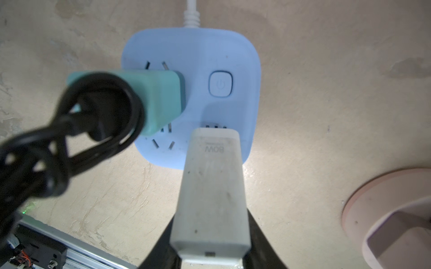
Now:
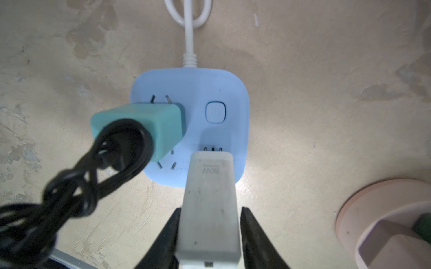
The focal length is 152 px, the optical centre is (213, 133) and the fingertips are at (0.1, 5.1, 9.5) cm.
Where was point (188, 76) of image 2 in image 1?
[189, 38]
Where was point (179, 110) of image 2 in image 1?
[177, 78]
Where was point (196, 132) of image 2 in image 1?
[197, 108]
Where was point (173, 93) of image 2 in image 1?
[172, 59]
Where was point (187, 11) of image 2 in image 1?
out of view
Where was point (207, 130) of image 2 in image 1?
[210, 106]
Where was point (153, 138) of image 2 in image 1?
[144, 105]
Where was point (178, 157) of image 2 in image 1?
[176, 137]
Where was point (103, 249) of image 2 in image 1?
[100, 229]
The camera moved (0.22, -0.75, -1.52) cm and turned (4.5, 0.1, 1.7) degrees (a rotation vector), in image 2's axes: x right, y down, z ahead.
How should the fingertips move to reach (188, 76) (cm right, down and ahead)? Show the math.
In image 1: (189, 38)
Lens distortion: small
Without the rotation = (189, 38) rotated by (-4.5, -0.1, -1.7) degrees = (187, 55)
Parallax in y = 55 - 76 = -21 px
Pixels from centre = 55 - 133 = -78 px
Depth = (focal length * move down - pixels from centre * move ahead) / parallax = (152 * (-0.75) - (-78) * (-1.52)) / (-21) = (-114 - 118.56) / (-21) = -232.56 / (-21) = 11.1 cm
Right of the camera ≈ -1.8 cm
Down from the camera ≈ -3.9 cm
From the fingertips = (right, down, depth) - fingertips = (-1.8, -3.9, 11.1) - (0.1, 5.1, 9.5) = (-1.9, -9.0, 1.6) cm
Is that point where the fingertips would close? no
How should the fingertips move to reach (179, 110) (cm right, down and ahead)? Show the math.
In image 1: (177, 78)
Lens distortion: small
Without the rotation = (177, 78) rotated by (-4.5, -0.1, -1.7) degrees = (176, 92)
Parallax in y = 92 - 110 = -18 px
Pixels from centre = 92 - 133 = -41 px
Depth = (focal length * move down - pixels from centre * move ahead) / parallax = (152 * (-0.75) - (-41) * (-1.52)) / (-18) = (-114 - 62.32) / (-18) = -176.32 / (-18) = 9.8 cm
Right of the camera = (x - centre x) * depth / focal length = (179 - 213) * 9.8 / 152 = -2.2 cm
Down from the camera = (y - centre y) * depth / focal length = (110 - 133) * 9.8 / 152 = -1.5 cm
From the fingertips = (right, down, depth) - fingertips = (-2.2, -1.5, 9.8) - (0.1, 5.1, 9.5) = (-2.3, -6.6, 0.3) cm
Is that point where the fingertips would close? no
